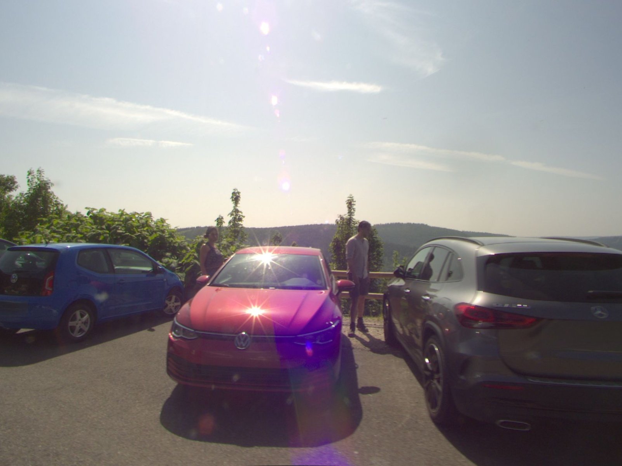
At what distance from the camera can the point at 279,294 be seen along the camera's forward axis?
4020mm

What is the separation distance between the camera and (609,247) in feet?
10.8

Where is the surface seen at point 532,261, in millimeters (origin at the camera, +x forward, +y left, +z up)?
(3032, -1701, -210)

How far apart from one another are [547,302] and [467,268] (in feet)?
2.14

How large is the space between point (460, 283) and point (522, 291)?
0.47m

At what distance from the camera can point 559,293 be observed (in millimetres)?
2884

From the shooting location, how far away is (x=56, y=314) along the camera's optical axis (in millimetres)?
5229

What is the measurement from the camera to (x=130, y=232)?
34.0 feet

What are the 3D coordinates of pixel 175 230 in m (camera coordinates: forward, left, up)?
(10.69, 3.87, 0.08)

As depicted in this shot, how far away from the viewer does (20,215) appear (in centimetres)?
1743

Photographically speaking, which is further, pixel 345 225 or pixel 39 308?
pixel 345 225

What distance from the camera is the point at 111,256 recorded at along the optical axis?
6.25 metres

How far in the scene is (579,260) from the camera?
3.00 metres

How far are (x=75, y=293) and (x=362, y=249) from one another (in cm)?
457

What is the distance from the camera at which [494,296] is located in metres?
2.86

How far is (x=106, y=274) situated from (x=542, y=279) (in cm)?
603

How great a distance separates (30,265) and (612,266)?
271 inches

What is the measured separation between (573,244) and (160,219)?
412 inches

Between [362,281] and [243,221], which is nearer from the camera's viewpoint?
[362,281]

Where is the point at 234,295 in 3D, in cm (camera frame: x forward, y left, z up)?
(403, 82, -64)

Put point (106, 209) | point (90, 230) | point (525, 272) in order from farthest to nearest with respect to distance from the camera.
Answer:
point (106, 209), point (90, 230), point (525, 272)

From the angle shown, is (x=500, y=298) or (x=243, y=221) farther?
(x=243, y=221)

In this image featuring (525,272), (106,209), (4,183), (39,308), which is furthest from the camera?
(4,183)
